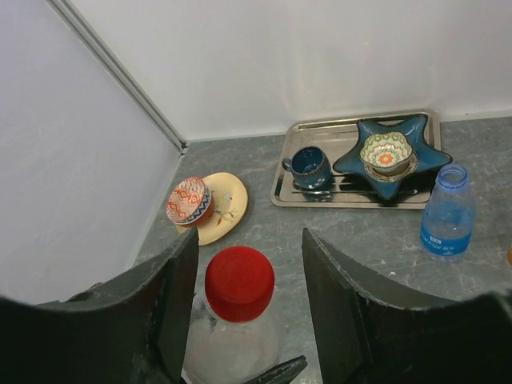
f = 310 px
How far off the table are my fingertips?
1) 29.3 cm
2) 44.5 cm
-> 2
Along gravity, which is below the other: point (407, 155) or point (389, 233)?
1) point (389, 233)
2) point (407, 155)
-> 1
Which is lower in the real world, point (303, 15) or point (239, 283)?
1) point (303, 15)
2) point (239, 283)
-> 1
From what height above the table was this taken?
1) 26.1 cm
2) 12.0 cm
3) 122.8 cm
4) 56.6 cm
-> 4
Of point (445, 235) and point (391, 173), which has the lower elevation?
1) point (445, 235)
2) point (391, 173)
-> 2
